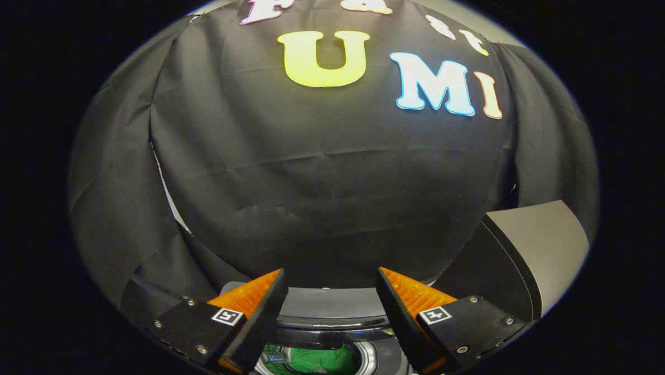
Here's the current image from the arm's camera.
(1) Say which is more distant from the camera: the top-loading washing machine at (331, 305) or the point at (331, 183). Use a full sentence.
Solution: Between the point at (331, 183) and the top-loading washing machine at (331, 305), the one that lies farther from the camera is the point at (331, 183).
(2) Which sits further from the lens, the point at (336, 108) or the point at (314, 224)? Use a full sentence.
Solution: As for the point at (314, 224) and the point at (336, 108), the farther away is the point at (314, 224).
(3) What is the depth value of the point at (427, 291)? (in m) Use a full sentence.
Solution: Relative to the camera, the point at (427, 291) sits at a depth of 0.090 m.
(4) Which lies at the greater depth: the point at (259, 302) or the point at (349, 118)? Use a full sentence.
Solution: Measured from the camera, the farther of the point at (259, 302) and the point at (349, 118) is the point at (349, 118).
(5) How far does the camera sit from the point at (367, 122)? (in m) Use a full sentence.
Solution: In camera coordinates, the point at (367, 122) has a depth of 0.591 m.
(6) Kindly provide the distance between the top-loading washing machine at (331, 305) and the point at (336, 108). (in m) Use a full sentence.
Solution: Measured point to point, the top-loading washing machine at (331, 305) and the point at (336, 108) are 0.629 m apart.
